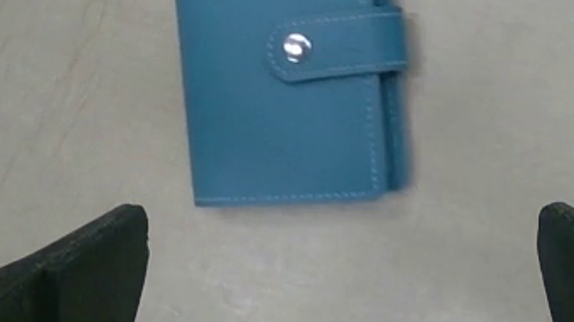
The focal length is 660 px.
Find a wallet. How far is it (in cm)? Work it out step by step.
Position in the image: (292, 31)
Edge pixels: (182, 60), (405, 40)
Apparent size = √((405 - 182)² + (60 - 40)²) = 224 px
Actual size ≈ 8.0 cm
Depth = focal length · actual size / apparent size = 660 · 8.0 / 224 = 23.6 cm
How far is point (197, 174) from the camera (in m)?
0.237
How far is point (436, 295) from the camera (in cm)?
24.0
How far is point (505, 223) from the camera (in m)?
0.232
